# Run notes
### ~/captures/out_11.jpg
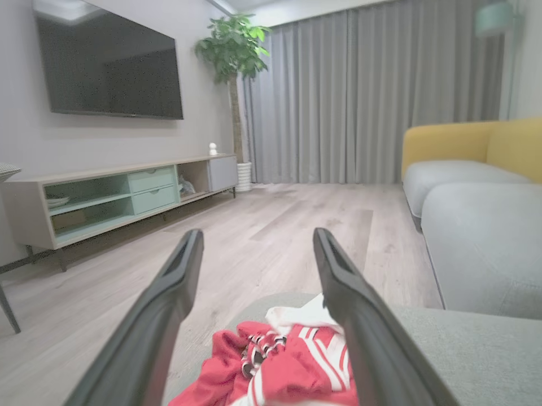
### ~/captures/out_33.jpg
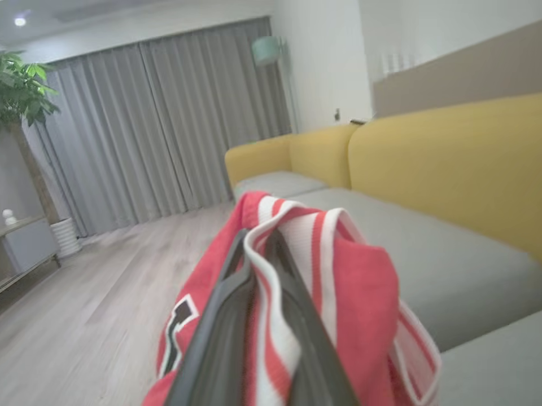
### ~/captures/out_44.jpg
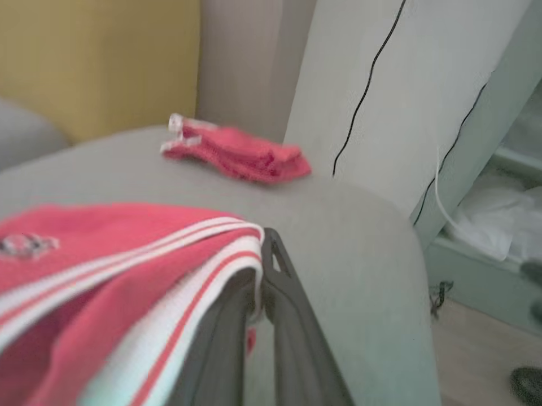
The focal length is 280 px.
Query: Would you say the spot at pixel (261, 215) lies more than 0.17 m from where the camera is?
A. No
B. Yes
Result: B
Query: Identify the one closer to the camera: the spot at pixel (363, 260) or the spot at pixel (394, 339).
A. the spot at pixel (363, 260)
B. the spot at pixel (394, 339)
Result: B
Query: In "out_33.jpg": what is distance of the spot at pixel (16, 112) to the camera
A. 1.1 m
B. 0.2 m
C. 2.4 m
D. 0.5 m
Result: C
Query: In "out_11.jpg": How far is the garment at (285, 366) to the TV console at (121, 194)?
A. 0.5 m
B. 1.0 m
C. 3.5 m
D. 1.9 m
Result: D
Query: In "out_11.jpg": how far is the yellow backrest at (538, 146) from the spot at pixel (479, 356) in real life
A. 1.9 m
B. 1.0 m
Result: A
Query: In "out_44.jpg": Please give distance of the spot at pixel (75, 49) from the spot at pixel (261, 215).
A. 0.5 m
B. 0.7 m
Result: A
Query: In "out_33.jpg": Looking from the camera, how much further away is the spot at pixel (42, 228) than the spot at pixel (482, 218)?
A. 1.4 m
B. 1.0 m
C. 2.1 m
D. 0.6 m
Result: A
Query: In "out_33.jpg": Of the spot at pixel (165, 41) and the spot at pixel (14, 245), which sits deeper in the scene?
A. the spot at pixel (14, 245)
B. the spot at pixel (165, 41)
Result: B
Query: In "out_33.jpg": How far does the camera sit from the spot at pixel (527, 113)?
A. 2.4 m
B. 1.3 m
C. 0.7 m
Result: C
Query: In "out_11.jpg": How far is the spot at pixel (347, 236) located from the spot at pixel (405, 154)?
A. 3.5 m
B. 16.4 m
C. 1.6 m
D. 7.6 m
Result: C
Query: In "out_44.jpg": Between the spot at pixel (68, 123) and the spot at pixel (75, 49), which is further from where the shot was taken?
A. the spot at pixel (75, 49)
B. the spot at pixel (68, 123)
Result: B
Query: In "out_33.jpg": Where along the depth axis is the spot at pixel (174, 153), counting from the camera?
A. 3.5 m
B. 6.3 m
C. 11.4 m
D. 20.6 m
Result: A
